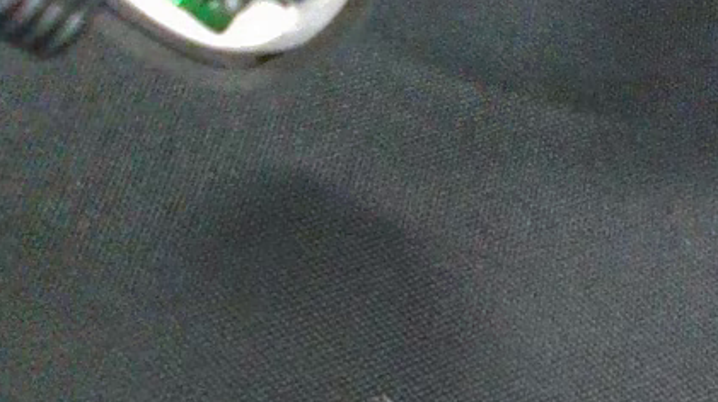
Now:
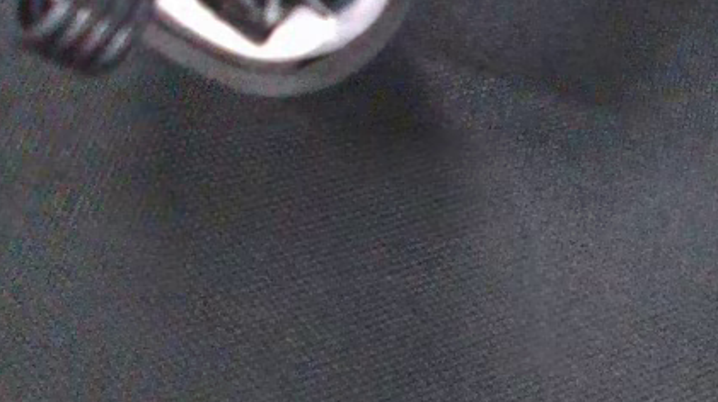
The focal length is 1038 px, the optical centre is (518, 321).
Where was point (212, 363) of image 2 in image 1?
[295, 341]
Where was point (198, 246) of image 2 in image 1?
[277, 245]
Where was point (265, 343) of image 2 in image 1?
[337, 323]
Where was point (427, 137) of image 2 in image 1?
[462, 146]
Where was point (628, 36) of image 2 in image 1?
[630, 53]
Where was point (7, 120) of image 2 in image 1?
[113, 147]
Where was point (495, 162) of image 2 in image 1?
[521, 165]
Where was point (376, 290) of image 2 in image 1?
[427, 276]
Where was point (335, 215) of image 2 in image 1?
[389, 215]
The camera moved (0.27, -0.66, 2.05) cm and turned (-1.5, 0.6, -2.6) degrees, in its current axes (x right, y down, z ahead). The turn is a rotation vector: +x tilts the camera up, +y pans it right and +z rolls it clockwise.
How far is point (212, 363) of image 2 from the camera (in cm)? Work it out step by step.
Match in image 1: (295, 341)
Lens distortion: small
With the camera's turn undone = (295, 341) rotated by (1.5, -0.6, 2.6) degrees = (284, 303)
Disparity in x = 284 - 212 = 72 px
Pixels from centre = 284 - 518 = -234 px
Depth = (focal length * move right - pixels from centre * move ahead) / disparity = (1038 * 0.27 - (-234) * 2.05) / 72 = (280.26 - (-479.7)) / 72 = 759.96 / 72 = 10.6 cm
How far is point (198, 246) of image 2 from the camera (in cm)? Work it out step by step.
Match in image 1: (277, 245)
Lens distortion: small
With the camera's turn undone = (277, 245) rotated by (1.5, -0.6, 2.6) degrees = (269, 206)
Disparity in x = 269 - 198 = 71 px
Pixels from centre = 269 - 518 = -249 px
Depth = (focal length * move right - pixels from centre * move ahead) / disparity = (1038 * 0.27 - (-249) * 2.05) / 71 = (280.26 - (-510.45)) / 71 = 790.71 / 71 = 11.1 cm
